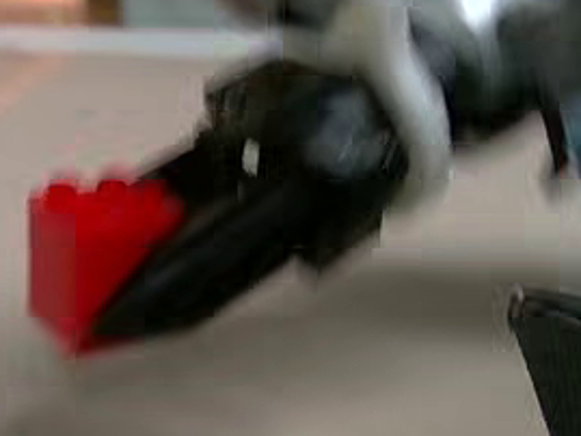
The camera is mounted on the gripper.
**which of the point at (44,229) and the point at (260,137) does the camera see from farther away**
The point at (260,137)

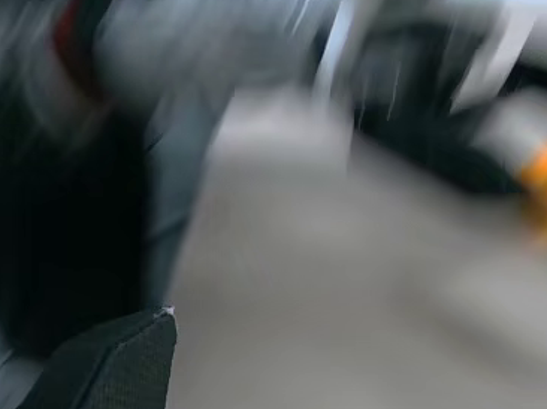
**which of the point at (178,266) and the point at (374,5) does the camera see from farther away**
The point at (178,266)

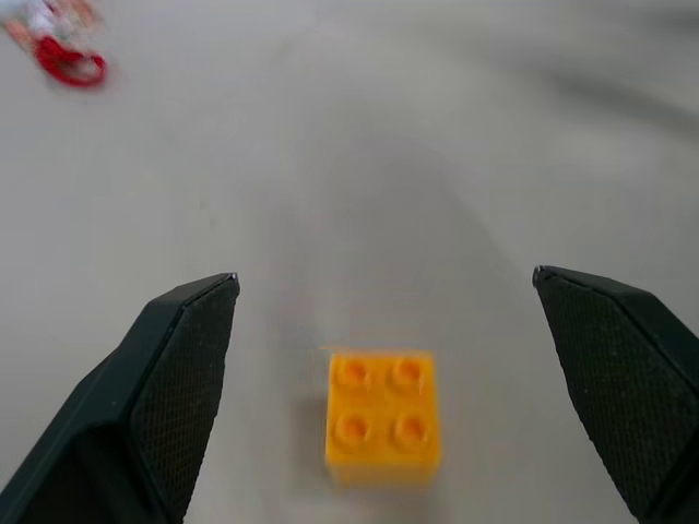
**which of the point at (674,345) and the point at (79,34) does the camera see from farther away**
The point at (79,34)

